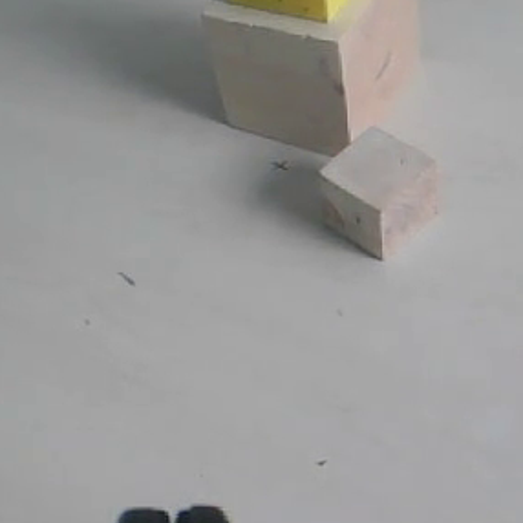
grip width for the small wooden cube at <381, 181>	5.5 cm
